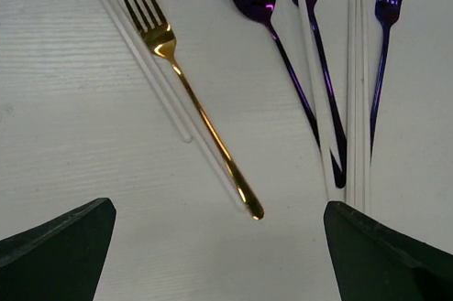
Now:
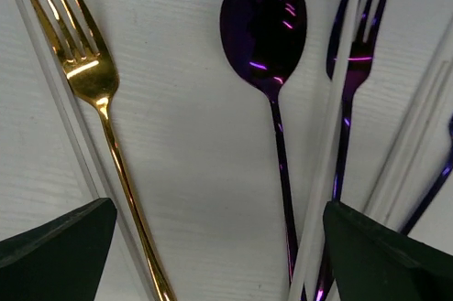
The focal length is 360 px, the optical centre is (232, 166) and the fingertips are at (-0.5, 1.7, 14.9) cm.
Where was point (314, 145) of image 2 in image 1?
[301, 47]
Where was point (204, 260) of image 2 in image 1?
[259, 148]
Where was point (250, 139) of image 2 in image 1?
[264, 54]
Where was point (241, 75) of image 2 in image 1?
[247, 14]
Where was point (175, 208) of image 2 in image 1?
[233, 115]
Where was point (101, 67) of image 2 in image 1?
[164, 30]
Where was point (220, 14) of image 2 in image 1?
out of view
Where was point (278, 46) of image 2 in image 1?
out of view
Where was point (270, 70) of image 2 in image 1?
[263, 1]
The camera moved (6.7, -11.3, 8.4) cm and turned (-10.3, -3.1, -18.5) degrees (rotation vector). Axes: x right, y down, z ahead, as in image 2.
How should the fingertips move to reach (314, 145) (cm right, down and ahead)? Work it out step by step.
Match in image 1: (301, 47)
Lens distortion: small
With the camera's turn undone = (301, 47) rotated by (10.3, 3.1, 18.5) degrees = (376, 4)
Disparity in y = 4 − 145 = -141 px
Pixels from centre = 4 − 166 = -162 px
Depth = (focal length × move down − pixels from centre × move ahead) ÷ disparity = (360 × (-11.3) − (-162) × 8.4) ÷ (-141) = (-4068 − (-1360.8)) ÷ (-141) = -2707.2 ÷ (-141) = 19.2 cm
Right of the camera = (x − centre x) × depth ÷ focal length = (314 − 232) × 19.2 ÷ 360 = 4.4 cm
Down from the camera = (y − centre y) × depth ÷ focal length = (145 − 166) × 19.2 ÷ 360 = -1.1 cm
Offset = (right, down, depth) − fingertips = (4.4, -1.1, 19.2) − (-0.5, 1.7, 14.9) = (4.9, -2.8, 4.3) cm
Between the fingers? no
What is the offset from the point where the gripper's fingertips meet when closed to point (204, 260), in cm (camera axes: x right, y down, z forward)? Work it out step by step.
Match in image 1: (259, 148)
Lens distortion: small
With the camera's turn undone = (259, 148) rotated by (10.3, 3.1, 18.5) degrees = (294, 96)
Disparity in y = 96 − 260 = -164 px
Pixels from centre = 96 − 166 = -70 px
Depth = (focal length × move down − pixels from centre × move ahead) ÷ disparity = (360 × (-11.3) − (-70) × 8.4) ÷ (-164) = (-4068 − (-588)) ÷ (-164) = -3480 ÷ (-164) = 21.2 cm
Right of the camera = (x − centre x) × depth ÷ focal length = (204 − 232) × 21.2 ÷ 360 = -1.6 cm
Down from the camera = (y − centre y) × depth ÷ focal length = (260 − 166) × 21.2 ÷ 360 = 5.5 cm
Offset = (right, down, depth) − fingertips = (-1.6, 5.5, 21.2) − (-0.5, 1.7, 14.9) = (-1.1, 3.8, 6.3) cm
Between the fingers? no
